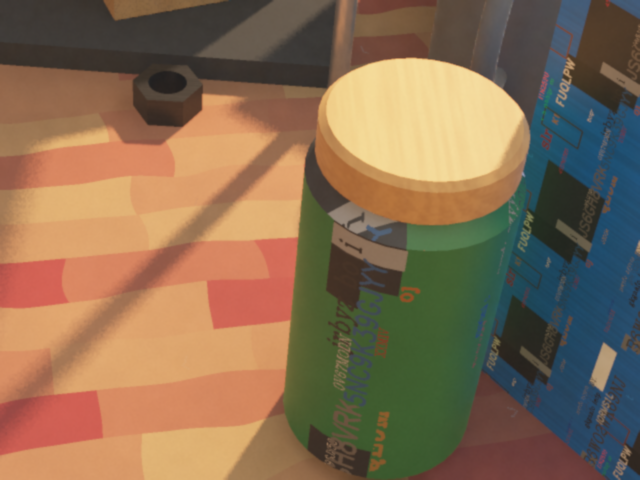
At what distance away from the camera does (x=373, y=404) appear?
14.31 inches

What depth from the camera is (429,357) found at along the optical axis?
35.0cm

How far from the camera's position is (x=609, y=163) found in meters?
0.343

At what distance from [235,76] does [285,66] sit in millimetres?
23

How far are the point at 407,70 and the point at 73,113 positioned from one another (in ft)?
0.717

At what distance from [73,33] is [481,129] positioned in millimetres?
270

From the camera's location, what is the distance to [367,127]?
323mm

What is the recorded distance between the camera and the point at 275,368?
1.397 ft

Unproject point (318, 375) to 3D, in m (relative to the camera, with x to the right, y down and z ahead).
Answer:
(0.000, 0.041, 0.368)

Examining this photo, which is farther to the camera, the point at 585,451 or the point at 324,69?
the point at 324,69

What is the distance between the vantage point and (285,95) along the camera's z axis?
0.540 meters

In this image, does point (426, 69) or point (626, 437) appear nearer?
point (426, 69)

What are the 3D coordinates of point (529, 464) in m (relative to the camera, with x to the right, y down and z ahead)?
(0.069, 0.074, 0.404)

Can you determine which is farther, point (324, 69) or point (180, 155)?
point (324, 69)

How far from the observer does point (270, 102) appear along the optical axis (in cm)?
53.6

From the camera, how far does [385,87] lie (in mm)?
336

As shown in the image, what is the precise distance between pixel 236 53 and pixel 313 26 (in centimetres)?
4.2
